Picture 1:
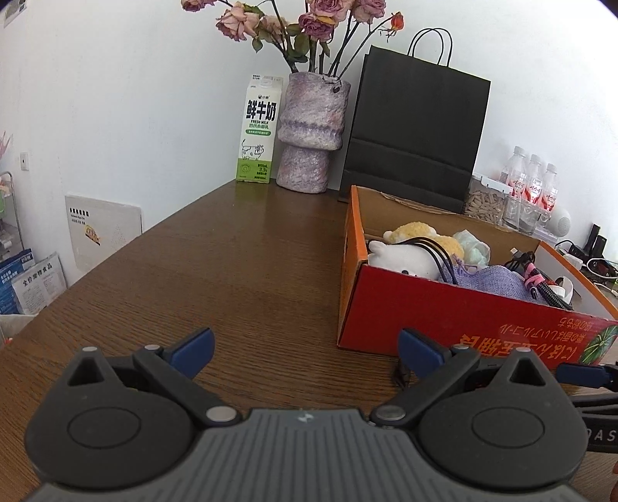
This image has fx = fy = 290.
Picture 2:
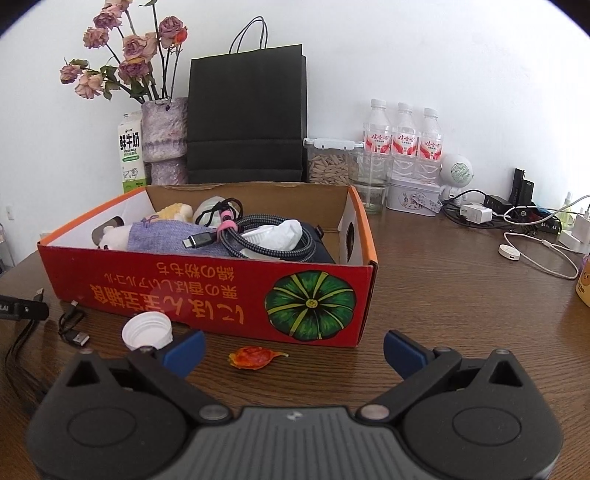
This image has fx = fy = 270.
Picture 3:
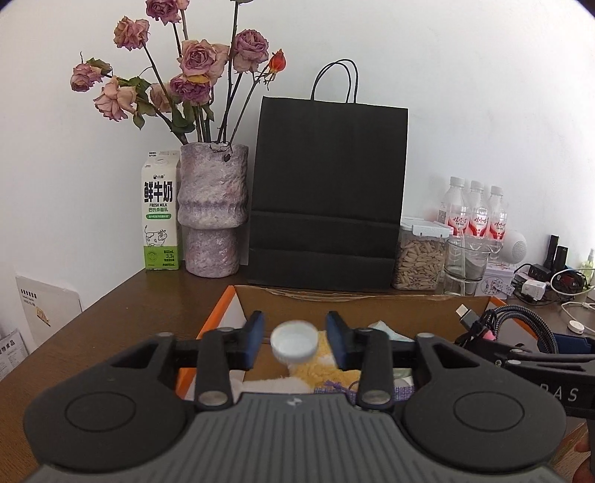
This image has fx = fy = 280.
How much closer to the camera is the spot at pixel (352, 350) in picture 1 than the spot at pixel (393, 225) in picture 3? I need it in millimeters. 248
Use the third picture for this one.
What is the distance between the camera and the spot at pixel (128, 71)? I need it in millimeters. 496
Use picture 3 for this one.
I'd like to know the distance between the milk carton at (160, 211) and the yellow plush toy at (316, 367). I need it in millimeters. 430
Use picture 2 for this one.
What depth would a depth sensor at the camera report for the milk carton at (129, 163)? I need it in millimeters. 580
